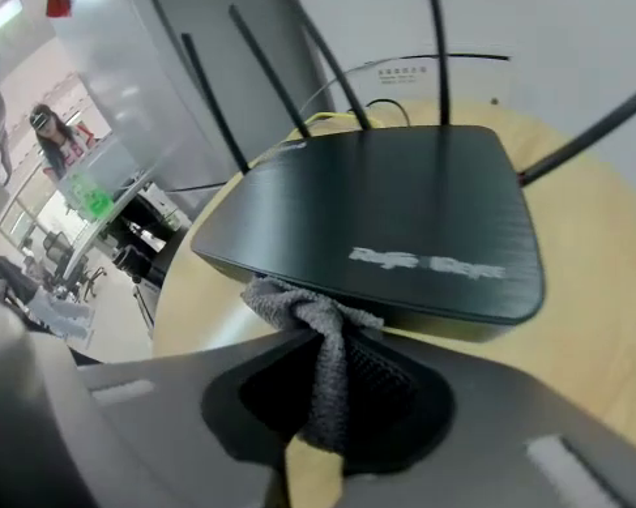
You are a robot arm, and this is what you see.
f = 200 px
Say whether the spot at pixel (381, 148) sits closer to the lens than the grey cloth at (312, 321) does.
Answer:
no
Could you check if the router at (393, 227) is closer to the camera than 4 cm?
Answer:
no
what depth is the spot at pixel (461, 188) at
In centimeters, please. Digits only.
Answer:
9.4
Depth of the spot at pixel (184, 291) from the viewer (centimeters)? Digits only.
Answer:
19.8
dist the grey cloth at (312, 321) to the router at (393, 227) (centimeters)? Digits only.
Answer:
6.7
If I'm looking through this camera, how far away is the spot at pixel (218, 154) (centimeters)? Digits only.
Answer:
34.3
